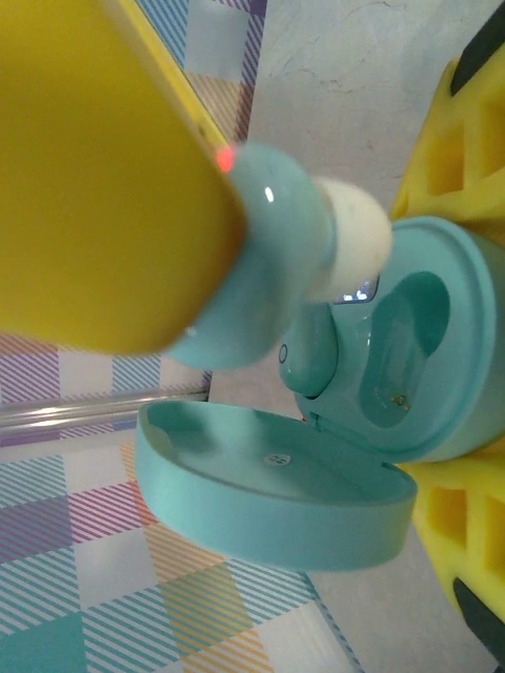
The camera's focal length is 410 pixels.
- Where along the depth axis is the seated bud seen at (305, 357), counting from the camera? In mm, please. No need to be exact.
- I'd estimate 81 mm.
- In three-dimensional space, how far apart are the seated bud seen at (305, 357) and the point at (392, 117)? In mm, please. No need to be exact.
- I get 346 mm.
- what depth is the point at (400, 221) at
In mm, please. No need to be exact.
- It's roughly 67 mm from the lens.
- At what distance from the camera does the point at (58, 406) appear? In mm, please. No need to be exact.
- The depth is 718 mm.
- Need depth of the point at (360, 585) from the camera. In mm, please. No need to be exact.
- I'd estimate 420 mm.
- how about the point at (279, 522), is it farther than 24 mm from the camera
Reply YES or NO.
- YES
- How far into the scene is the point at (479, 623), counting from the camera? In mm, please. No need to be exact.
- Depth: 55 mm.
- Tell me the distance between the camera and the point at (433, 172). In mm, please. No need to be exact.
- 67 mm, roughly.
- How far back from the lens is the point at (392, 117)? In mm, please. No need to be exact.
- It's about 347 mm away.
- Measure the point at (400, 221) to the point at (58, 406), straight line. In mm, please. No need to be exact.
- Estimated: 758 mm.
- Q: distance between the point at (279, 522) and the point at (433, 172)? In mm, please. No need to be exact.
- The distance is about 58 mm.
